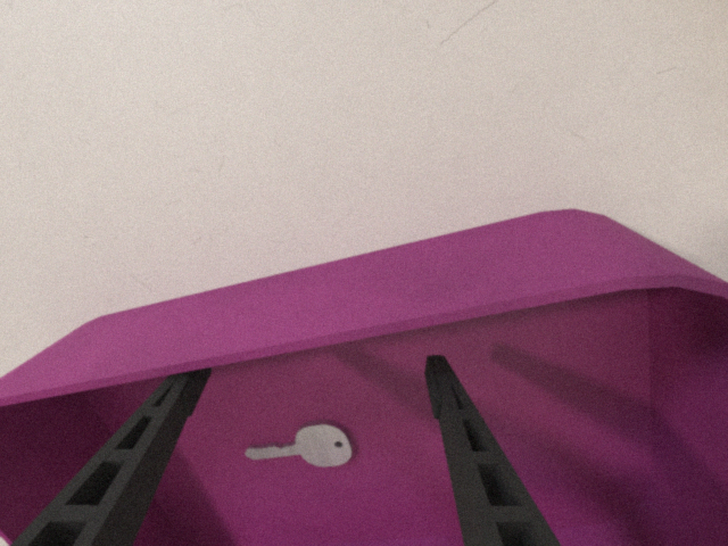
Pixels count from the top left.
From this vantage point, how far off is the bin near (538, 377) in centimeters? Reply in plain English.

Along the camera's viewing axis, the bin near (538, 377) is 15.7cm out.

From the camera's point of view, is the key near (311, 445) more than 41cm away?

Nope

Range to the point at (237, 157) in centimeters? Reply in plain English.

Looking through the camera, the point at (237, 157) is about 14.0cm away.

Given the point at (102, 238) and the point at (504, 159), return the one farther from the camera. Reply in plain English.

Of the two, the point at (102, 238) and the point at (504, 159), the farther is the point at (102, 238).

How far is it from the key near (311, 445) over to the point at (371, 495) in centimeters? Reply in plain English.

The key near (311, 445) and the point at (371, 495) sit about 4.5cm from each other.

Would you say the point at (371, 495) lies more than 10cm from where the camera is?

Yep

